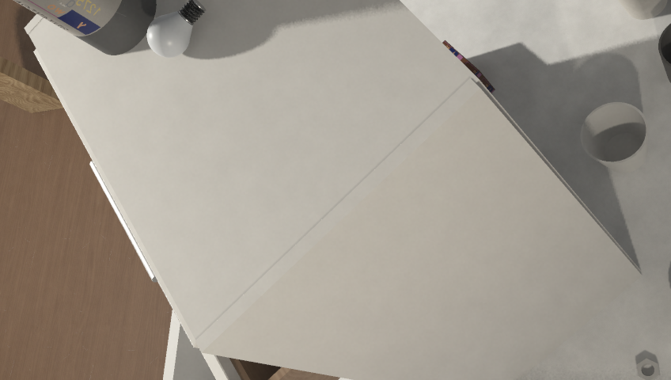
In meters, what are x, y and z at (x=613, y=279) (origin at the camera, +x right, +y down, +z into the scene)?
(0.358, 0.115, 1.037)

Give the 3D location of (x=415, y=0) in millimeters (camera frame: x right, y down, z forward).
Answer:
(139, -332, 1411)

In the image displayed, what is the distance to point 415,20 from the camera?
1.924ft

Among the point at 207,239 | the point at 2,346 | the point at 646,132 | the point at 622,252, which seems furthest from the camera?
the point at 2,346

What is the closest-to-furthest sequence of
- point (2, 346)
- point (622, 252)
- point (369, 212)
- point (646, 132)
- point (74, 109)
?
1. point (369, 212)
2. point (74, 109)
3. point (622, 252)
4. point (646, 132)
5. point (2, 346)

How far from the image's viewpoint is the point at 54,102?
9.152 feet

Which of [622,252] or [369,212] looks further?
[622,252]

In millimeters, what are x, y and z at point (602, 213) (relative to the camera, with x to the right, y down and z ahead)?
(381, 33, 1149)

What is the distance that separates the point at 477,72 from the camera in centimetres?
122.3

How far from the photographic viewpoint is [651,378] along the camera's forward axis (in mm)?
1045

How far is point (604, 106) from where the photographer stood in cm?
110.4

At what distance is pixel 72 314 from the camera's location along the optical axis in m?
2.54

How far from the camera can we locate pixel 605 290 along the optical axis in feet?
3.46

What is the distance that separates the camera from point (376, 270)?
0.65 metres

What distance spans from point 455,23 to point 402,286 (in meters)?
0.76

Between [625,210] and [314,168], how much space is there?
0.69 meters

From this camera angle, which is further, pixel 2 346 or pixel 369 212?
pixel 2 346

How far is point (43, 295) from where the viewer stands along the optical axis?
2.63m

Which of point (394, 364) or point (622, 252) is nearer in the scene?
point (394, 364)

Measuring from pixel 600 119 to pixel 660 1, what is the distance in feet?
0.65

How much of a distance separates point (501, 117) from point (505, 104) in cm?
70.3

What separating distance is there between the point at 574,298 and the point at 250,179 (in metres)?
0.55

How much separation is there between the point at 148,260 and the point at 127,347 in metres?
1.83
